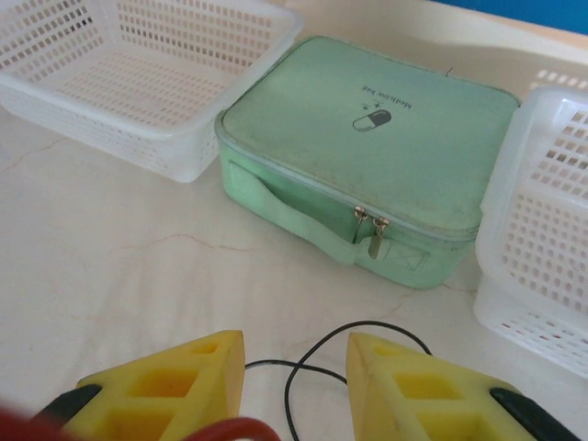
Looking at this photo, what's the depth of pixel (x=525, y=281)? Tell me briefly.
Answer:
Relative to the camera, pixel (x=525, y=281) sits at a depth of 33.0 centimeters.
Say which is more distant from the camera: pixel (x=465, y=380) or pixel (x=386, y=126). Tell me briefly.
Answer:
Of pixel (x=465, y=380) and pixel (x=386, y=126), the more distant from the viewpoint is pixel (x=386, y=126).
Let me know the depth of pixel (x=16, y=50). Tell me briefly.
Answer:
The distance between the lens and pixel (x=16, y=50) is 44.3 centimeters.
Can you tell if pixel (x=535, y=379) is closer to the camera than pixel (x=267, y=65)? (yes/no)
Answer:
yes
